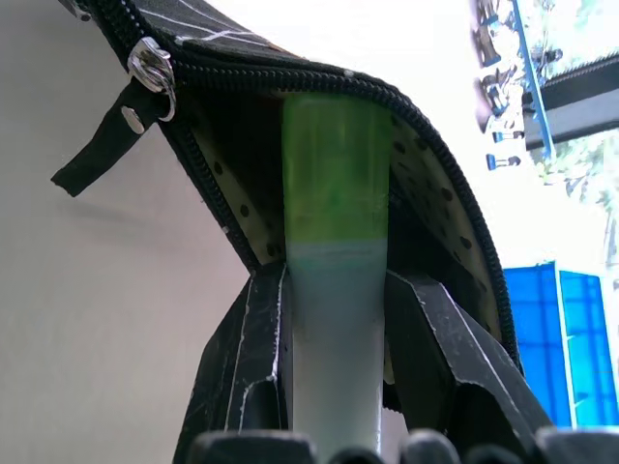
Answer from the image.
How far away from the viewer does the highlighter at x=335, y=329 sit? Round it.
The camera is 9 cm from the highlighter at x=335, y=329.
Quick one: depth of the silver zipper slider at x=147, y=64? Round it.
Maybe 7 cm.
please estimate depth for the point at x=597, y=100
Round it.
I'd estimate 75 cm.
Next, the distance between the silver zipper slider at x=147, y=64 and the highlighter at x=335, y=329. Round it.
Best guess: 7 cm.
What's farther from the viewpoint: the point at x=207, y=349 or the point at x=579, y=99?
The point at x=579, y=99, by depth.
depth from camera for the point at x=423, y=183
Round it.
I'd say 10 cm.
Say how far the point at x=551, y=320 is from the point at x=408, y=409. Round it.
Straight line: 34 cm.
